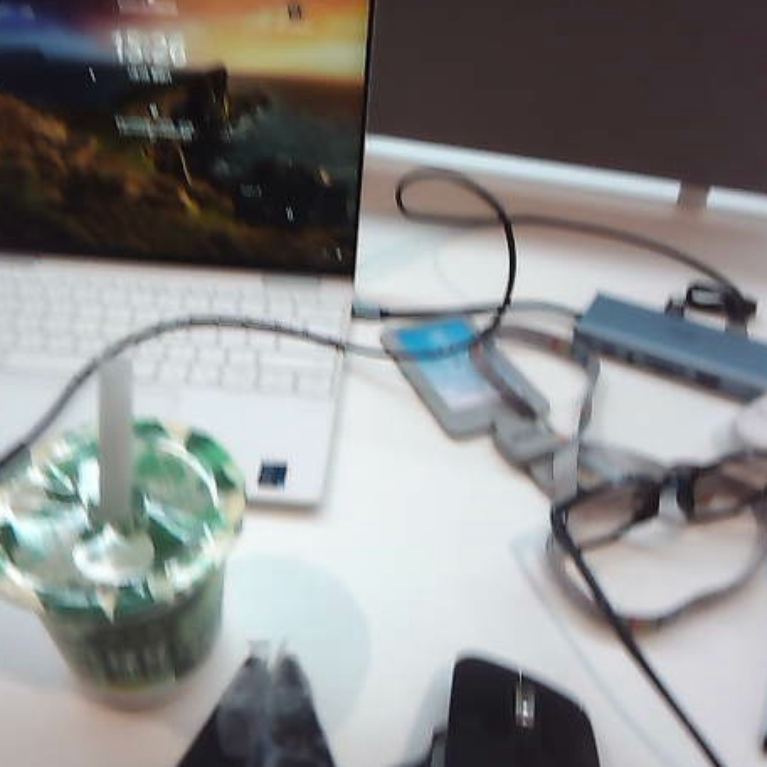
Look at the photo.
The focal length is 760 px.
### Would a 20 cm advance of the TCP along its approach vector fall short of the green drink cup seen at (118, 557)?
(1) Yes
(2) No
2

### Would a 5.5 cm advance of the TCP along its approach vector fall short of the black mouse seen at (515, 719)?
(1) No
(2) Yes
2

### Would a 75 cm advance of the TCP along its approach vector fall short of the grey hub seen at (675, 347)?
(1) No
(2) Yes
1

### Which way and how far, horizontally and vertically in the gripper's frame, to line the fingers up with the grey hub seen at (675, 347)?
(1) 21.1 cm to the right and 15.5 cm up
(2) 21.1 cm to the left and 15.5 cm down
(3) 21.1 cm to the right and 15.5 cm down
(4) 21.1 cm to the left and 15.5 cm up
3

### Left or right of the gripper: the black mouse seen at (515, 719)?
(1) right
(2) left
1

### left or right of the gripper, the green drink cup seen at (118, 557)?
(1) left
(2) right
1

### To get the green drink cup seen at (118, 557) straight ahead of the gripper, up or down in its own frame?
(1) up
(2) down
2

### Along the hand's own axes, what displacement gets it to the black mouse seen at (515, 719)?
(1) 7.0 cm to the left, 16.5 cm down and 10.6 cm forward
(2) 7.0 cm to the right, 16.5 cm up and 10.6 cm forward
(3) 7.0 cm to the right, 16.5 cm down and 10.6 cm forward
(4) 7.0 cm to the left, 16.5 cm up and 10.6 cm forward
3

